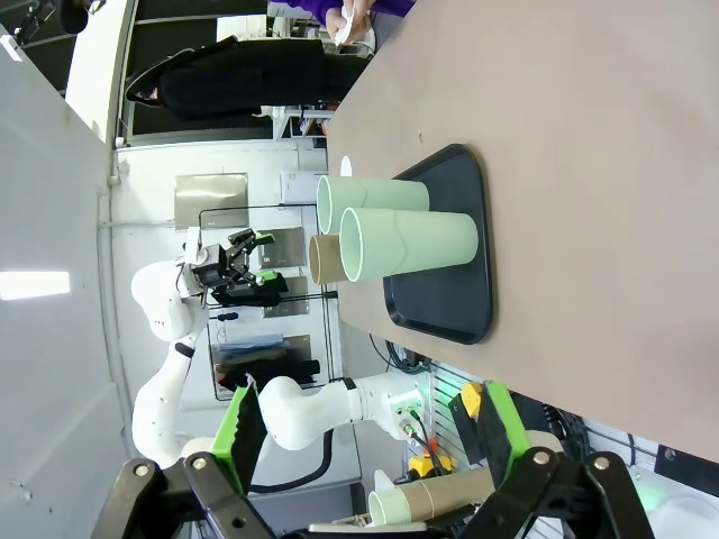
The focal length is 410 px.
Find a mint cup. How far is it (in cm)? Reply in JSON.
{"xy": [383, 241], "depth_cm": 44.4}
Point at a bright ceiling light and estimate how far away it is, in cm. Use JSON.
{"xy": [18, 285], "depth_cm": 194.9}
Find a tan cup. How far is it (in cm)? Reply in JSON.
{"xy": [326, 261], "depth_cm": 66.5}
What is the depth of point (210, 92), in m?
2.074
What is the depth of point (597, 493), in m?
0.084
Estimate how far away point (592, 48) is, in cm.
28.0
